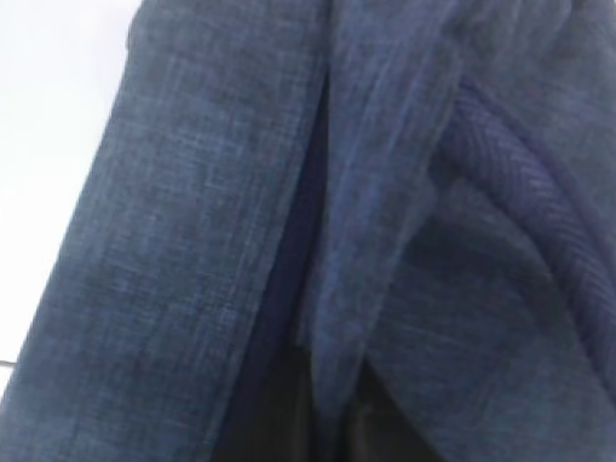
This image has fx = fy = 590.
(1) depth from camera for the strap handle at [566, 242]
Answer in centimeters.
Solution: About 12.2 cm
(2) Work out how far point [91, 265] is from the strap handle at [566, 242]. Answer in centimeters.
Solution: About 9.5 cm
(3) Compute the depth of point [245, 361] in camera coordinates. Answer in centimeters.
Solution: About 11.5 cm
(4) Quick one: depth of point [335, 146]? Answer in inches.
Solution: About 4.5 in
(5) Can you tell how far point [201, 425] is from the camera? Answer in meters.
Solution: About 0.113 m
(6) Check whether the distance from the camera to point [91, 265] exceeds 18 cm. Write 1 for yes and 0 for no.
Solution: 0
